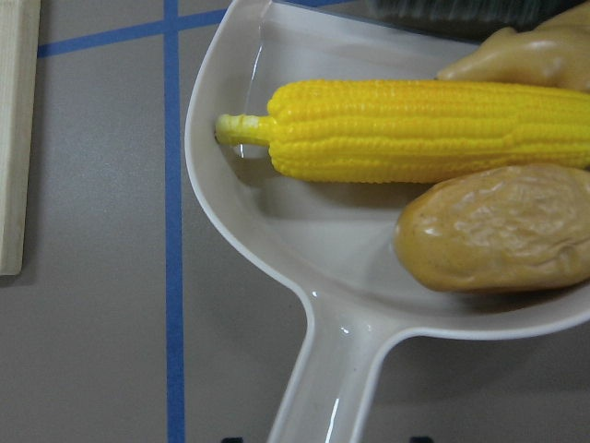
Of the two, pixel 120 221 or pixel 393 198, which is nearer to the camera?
pixel 393 198

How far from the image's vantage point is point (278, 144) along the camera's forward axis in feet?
0.672

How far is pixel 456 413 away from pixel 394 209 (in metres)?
0.106

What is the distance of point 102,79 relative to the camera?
0.925 feet

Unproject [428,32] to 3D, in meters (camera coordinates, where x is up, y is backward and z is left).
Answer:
(0.110, -0.247, -0.077)

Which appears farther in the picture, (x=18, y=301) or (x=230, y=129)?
(x=18, y=301)

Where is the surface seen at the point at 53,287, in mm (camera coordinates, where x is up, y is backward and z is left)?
(-38, -259, 146)

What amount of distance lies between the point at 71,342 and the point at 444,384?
0.209 meters

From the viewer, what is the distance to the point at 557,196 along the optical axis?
0.561 ft

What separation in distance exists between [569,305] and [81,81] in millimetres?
303

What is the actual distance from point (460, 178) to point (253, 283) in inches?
4.77

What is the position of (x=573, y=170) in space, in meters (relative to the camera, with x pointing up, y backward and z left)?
(0.022, -0.176, -0.114)

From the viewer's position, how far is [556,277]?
6.66 inches

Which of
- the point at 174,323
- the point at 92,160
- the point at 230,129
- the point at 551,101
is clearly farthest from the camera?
the point at 92,160

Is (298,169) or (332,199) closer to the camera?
(298,169)

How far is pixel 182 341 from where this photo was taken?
0.240 meters

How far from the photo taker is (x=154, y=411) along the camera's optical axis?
0.771 feet

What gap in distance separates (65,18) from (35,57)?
0.034m

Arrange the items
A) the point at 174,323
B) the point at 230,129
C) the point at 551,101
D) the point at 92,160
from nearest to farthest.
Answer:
the point at 551,101 < the point at 230,129 < the point at 174,323 < the point at 92,160

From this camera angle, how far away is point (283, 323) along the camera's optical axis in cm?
23.3

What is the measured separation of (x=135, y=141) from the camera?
0.883ft

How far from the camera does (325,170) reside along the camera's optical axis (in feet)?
0.678

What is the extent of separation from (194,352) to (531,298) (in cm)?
17.2
